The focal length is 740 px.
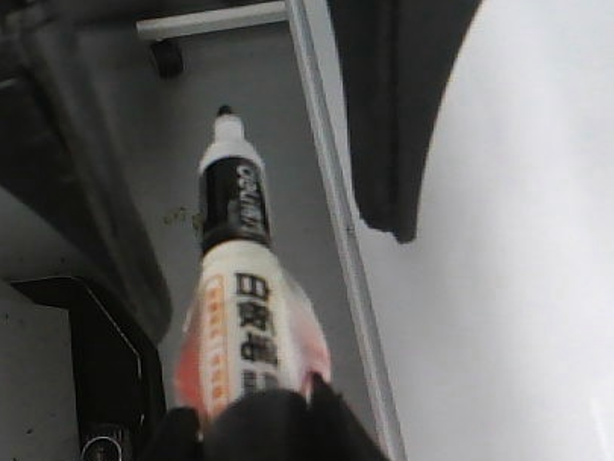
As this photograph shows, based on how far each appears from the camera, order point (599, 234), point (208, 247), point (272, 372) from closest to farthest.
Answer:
point (272, 372) → point (208, 247) → point (599, 234)

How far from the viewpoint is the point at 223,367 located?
121 millimetres

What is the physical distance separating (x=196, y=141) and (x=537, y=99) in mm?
959

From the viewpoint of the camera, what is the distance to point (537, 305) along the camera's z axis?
1.199 ft

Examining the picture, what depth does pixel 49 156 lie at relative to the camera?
0.436 ft

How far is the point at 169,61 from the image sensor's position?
1304 mm

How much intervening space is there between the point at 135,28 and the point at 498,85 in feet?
3.21

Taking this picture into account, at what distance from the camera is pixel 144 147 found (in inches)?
49.96

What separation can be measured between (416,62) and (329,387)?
0.215 ft

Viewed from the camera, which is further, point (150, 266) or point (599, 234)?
point (599, 234)

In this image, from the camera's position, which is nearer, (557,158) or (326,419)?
(326,419)

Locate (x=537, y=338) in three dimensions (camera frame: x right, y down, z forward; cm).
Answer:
(10.9, 5.2, 36.4)

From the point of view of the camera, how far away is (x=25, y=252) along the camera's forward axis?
1.16 m

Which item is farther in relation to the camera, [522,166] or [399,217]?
[522,166]

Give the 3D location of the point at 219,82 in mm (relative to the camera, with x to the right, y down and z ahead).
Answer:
(-156, -261, 1321)

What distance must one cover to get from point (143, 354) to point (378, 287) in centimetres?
71.1

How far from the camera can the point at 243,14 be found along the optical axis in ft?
4.22

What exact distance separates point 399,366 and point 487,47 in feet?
0.59

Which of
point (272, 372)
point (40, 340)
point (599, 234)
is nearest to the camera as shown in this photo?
point (272, 372)

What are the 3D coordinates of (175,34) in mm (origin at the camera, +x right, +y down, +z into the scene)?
(-223, -332, 1265)

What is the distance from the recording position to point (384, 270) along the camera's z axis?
0.45m

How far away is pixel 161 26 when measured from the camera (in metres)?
1.25

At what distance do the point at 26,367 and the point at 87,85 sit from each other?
736 millimetres
